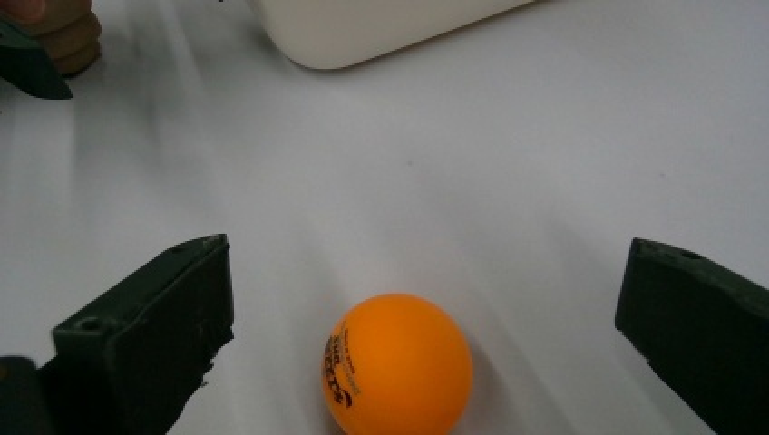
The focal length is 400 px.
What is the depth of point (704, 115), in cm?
18.0
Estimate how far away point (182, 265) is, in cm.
6.4
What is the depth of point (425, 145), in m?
0.18
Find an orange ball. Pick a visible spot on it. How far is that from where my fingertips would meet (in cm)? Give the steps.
Where the fingertips would meet: pixel (415, 240), depth ≈ 11.2 cm
Orange ball: pixel (396, 357), depth ≈ 9.2 cm
Forward = object depth − fingertip depth = 9.2 − 11.2 = -2.0 cm
Right of the fingertips ≈ -0.6 cm
Down from the fingertips ≈ 2.6 cm
Total distance = √(forward² + right² + down²) = √((-2.0)² + (-0.6)² + 2.6²) = 3.3 cm
